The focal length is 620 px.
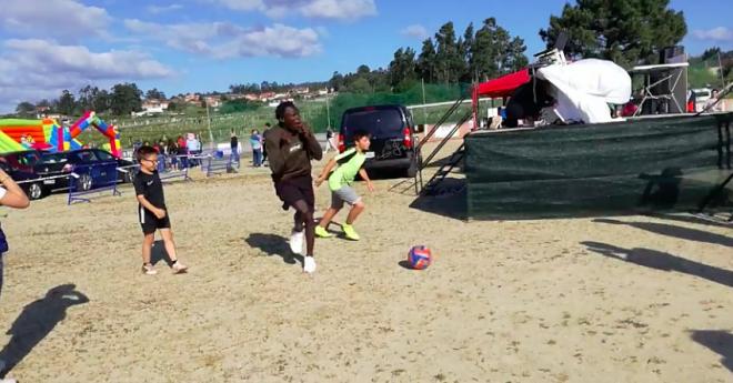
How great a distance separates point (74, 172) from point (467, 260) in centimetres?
1418

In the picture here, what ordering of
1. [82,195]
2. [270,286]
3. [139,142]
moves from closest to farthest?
1. [270,286]
2. [82,195]
3. [139,142]

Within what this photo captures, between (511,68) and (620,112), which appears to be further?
(511,68)

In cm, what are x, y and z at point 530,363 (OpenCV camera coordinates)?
(112, 118, 423)

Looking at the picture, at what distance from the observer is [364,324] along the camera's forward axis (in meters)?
5.21

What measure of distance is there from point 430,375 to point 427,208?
6498 millimetres

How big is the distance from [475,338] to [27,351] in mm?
3662

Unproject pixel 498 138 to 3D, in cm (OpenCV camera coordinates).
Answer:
(187, -76, 880)

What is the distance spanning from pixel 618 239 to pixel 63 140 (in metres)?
28.1

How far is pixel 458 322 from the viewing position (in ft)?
16.7

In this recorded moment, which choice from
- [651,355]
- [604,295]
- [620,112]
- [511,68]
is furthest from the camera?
[511,68]

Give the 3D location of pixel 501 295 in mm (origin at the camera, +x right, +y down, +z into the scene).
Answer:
(1239, 958, 5680)

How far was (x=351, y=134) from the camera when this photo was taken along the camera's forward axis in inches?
583

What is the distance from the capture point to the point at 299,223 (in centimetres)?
745

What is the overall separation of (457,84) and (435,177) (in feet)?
94.8

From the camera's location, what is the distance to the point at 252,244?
8.73m

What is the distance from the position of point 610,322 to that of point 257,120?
120 ft

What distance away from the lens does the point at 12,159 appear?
1778 centimetres

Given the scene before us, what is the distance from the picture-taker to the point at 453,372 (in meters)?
4.20

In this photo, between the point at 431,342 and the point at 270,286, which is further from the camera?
the point at 270,286

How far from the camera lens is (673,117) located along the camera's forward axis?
8.62 m

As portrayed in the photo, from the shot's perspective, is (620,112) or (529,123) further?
(620,112)

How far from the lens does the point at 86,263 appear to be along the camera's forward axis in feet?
27.2
